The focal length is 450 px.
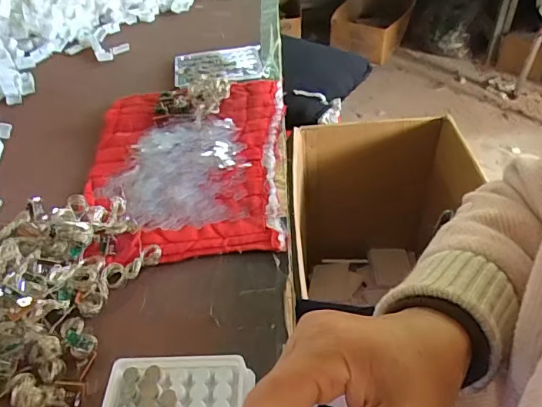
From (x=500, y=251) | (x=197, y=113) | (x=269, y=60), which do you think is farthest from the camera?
(x=269, y=60)

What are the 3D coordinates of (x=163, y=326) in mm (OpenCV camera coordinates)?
(-89, 101, 374)

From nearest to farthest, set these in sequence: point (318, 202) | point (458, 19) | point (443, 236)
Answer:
point (443, 236) → point (318, 202) → point (458, 19)

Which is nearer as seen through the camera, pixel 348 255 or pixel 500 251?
pixel 500 251

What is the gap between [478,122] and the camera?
1750 mm

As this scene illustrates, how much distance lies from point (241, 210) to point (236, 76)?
276 mm

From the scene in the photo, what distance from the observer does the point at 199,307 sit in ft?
1.278

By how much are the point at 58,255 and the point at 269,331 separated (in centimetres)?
20.8

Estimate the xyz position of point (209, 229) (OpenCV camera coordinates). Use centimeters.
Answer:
(-6.1, 2.5, 44.8)

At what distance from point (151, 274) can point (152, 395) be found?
133mm

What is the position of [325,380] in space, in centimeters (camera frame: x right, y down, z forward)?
(2.2, 7.3, 18.6)

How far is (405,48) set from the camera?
6.921ft

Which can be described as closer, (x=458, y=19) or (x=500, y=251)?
(x=500, y=251)

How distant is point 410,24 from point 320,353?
2.201 meters

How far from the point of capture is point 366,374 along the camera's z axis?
0.626 feet

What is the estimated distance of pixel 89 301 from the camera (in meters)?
0.397

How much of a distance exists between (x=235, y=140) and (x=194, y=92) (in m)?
0.097

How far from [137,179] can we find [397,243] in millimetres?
822

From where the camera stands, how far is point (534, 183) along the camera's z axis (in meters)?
0.318

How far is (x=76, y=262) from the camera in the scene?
417 mm

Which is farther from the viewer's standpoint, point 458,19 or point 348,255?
point 458,19

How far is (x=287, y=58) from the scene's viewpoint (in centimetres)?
111.7

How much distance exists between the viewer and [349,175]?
103.0cm
